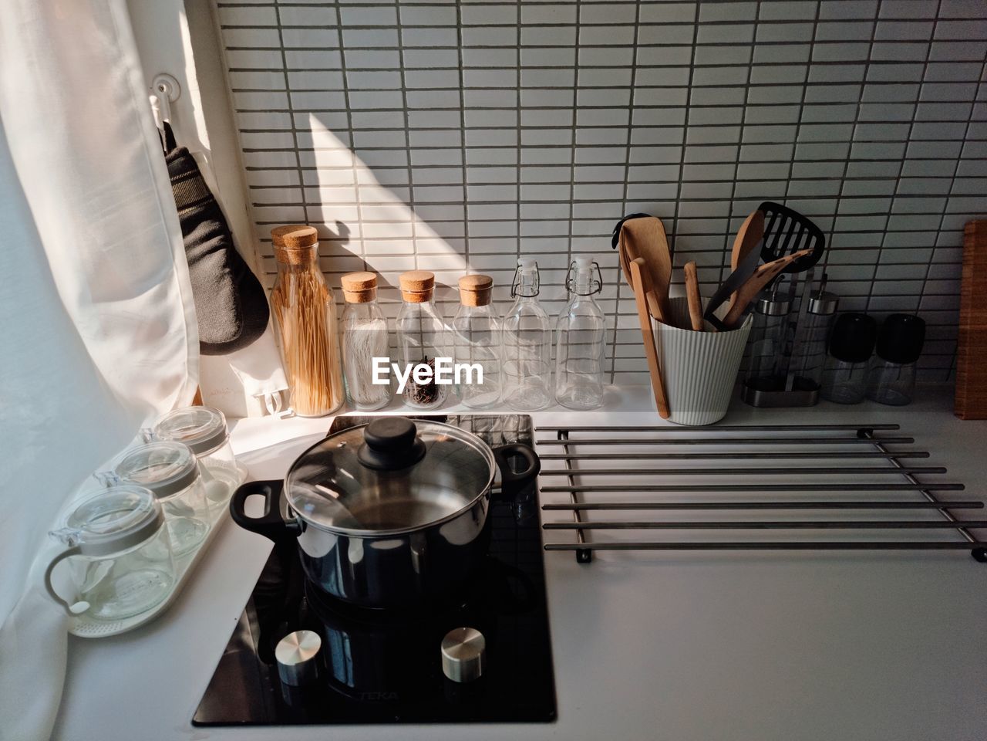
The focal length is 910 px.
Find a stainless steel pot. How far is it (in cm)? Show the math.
Pixel: (387, 509)
Opposite edges: (242, 526), (535, 476)
Size in pixels = √((535 − 242)² + (526 − 476)²) = 297 px
Real size ≈ 31.3 cm
Distance from the camera = focal length × real size / size in pixels = 910 × 31.3 / 297 = 95.9 cm
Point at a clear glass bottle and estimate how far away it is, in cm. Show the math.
Pixel: (306, 322)
Opposite edges: (292, 225), (320, 415)
Size in pixels = √((320 − 292)² + (415 − 225)²) = 192 px
Real size ≈ 27.3 cm
Distance from the camera = focal length × real size / size in pixels = 910 × 27.3 / 192 = 129.4 cm
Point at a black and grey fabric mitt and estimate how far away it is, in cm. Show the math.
Pixel: (213, 262)
Opposite edges: (166, 123), (240, 346)
Size in pixels = √((240 − 166)² + (346 − 123)²) = 235 px
Real size ≈ 31.7 cm
Distance from the camera = focal length × real size / size in pixels = 910 × 31.7 / 235 = 122.8 cm
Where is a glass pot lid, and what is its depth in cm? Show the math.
Pixel: (390, 476)
Opposite edges: (285, 490), (493, 462)
Size in pixels = √((493 − 285)² + (490 − 462)²) = 210 px
Real size ≈ 22.3 cm
Distance from the camera = focal length × real size / size in pixels = 910 × 22.3 / 210 = 96.6 cm
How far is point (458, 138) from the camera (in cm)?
127.2
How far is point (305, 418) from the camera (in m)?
1.35
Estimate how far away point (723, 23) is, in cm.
120.8
